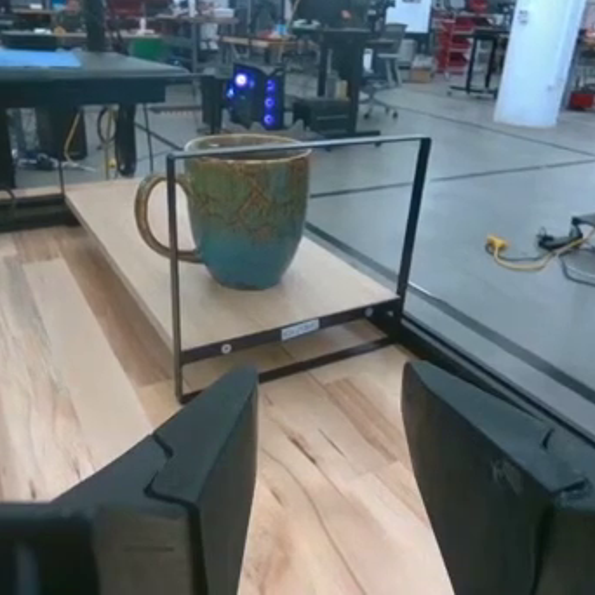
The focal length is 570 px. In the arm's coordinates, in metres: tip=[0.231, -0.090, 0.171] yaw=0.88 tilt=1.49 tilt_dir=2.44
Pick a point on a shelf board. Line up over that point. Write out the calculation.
Shelf board: pixel (322, 289)
Where the gripper would land: below the picture
Offset right in the picture ≈ 0.043 m
Offset up in the picture ≈ 0.351 m
Picture right, in the arm's axes = (cos(yaw), sin(yaw)) = (cos(0.88), sin(0.88)) = (0.637, 0.771)
Picture up, in the arm's axes = (-sin(yaw), cos(yaw)) = (-0.771, 0.637)
Move = offset right * picture right + offset up * picture up = 0.043 * (0.637, 0.771) + 0.351 * (-0.771, 0.637) = (-0.243, 0.257) m
Goal = tip + move = (0.231, -0.090) + (-0.243, 0.257) = (-0.012, 0.167) m
Distance to move = sqrt((-0.243)^2 + 0.257^2) = 0.354 m
Lined up already (within 0.02 m)? 0.354 >= 0.02, so no
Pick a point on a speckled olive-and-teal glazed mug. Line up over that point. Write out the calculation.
Speckled olive-and-teal glazed mug: pixel (246, 188)
Where the gripper would land: below the picture
Offset right in the picture ≈ -0.028 m
Offset up in the picture ≈ 0.319 m
Picture right, in the arm's axes = (cos(yaw), sin(yaw)) = (cos(0.88), sin(0.88)) = (0.637, 0.771)
Picture up, in the arm's axes = (-sin(yaw), cos(yaw)) = (-0.771, 0.637)
Move = offset right * picture right + offset up * picture up = -0.028 * (0.637, 0.771) + 0.319 * (-0.771, 0.637) = (-0.264, 0.182) m
Goal = tip + move = (0.231, -0.090) + (-0.264, 0.182) = (-0.033, 0.092) m
Distance to move = sqrt((-0.264)^2 + 0.182^2) = 0.321 m
Lined up already (within 0.02 m)? 0.321 >= 0.02, so no
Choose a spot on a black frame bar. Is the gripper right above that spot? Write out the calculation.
Black frame bar: pixel (388, 308)
Where the gripper would land: below the picture
Offset right in the picture ≈ 0.100 m
Offset up in the picture ≈ 0.339 m
Picture right, in the arm's axes = (cos(yaw), sin(yaw)) = (cos(0.88), sin(0.88)) = (0.637, 0.771)
Picture up, in the arm's axes = (-sin(yaw), cos(yaw)) = (-0.771, 0.637)
Move = offset right * picture right + offset up * picture up = 0.100 * (0.637, 0.771) + 0.339 * (-0.771, 0.637) = (-0.198, 0.293) m
Goal = tip + move = (0.231, -0.090) + (-0.198, 0.293) = (0.033, 0.203) m
Distance to move = sqrt((-0.198)^2 + 0.293^2) = 0.354 m
Lined up (within 0.02 m)? 0.354 >= 0.02, so no
